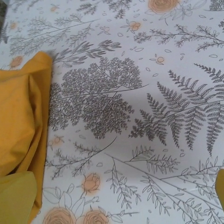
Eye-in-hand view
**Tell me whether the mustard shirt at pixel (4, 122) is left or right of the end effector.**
left

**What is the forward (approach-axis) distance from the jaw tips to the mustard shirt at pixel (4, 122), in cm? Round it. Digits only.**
10

